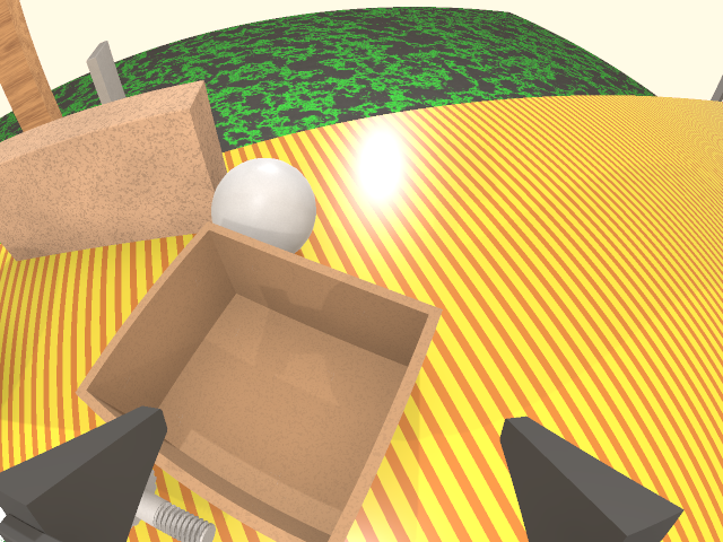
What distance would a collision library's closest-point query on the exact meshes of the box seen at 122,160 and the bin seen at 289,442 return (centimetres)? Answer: 5.4
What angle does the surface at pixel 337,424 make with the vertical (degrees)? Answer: 90
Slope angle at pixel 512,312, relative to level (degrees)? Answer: 0
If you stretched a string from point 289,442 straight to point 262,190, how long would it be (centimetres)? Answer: 13.3
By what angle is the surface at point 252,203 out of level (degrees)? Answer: 39
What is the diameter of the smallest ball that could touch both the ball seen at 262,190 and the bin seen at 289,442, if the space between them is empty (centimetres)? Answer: 0.8
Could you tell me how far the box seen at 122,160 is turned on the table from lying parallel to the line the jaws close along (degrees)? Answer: 8
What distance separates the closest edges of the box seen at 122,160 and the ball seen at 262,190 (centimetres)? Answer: 0.6
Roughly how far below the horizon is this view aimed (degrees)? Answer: 53
